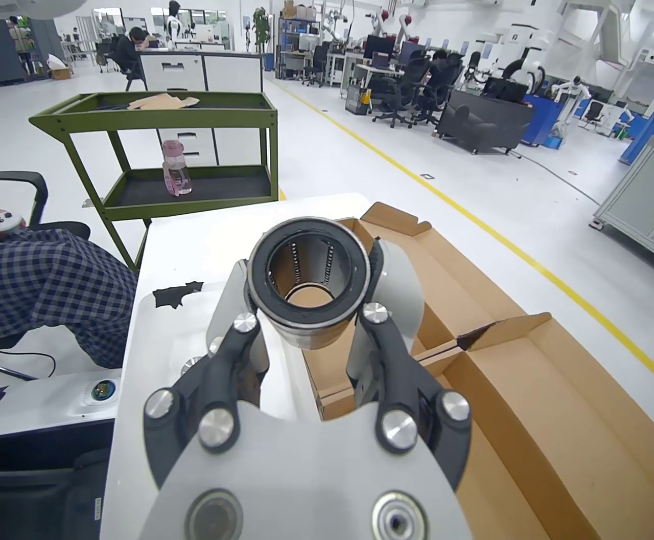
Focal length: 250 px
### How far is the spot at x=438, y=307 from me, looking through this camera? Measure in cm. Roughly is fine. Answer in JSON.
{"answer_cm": 38}

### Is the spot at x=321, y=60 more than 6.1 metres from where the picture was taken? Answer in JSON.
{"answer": false}

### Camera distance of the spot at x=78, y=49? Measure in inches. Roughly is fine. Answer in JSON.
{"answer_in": 165}

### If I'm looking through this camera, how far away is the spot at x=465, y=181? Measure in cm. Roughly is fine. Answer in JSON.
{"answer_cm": 226}

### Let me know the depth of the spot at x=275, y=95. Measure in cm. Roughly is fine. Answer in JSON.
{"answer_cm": 427}

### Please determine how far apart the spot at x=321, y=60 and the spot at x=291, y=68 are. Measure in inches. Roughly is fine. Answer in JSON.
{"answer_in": 26}

